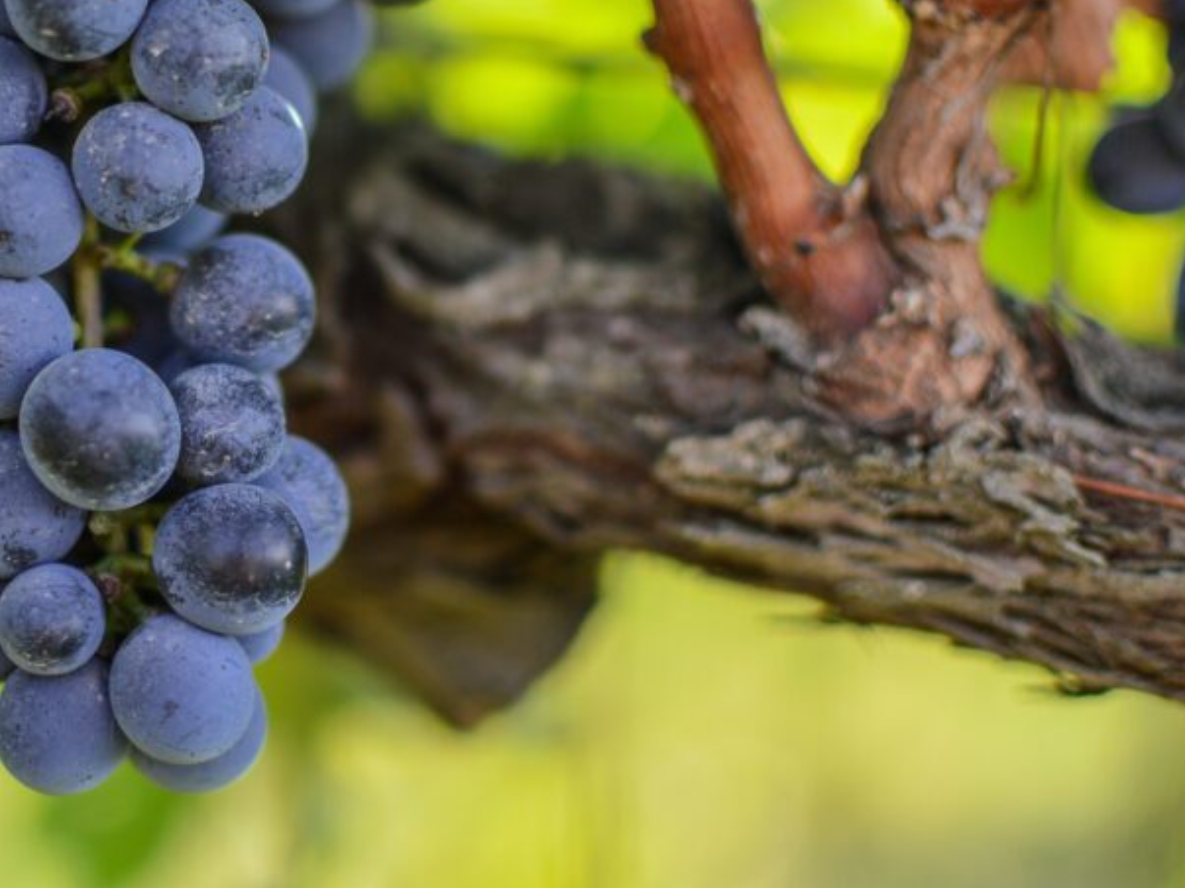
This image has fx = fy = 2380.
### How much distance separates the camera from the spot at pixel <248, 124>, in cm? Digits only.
22.9

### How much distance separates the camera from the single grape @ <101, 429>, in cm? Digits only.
21.4

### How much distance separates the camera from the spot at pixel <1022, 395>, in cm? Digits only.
27.0

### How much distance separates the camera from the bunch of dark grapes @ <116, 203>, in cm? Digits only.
22.2

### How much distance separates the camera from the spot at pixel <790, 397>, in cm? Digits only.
27.6

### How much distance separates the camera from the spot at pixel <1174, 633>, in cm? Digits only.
25.4

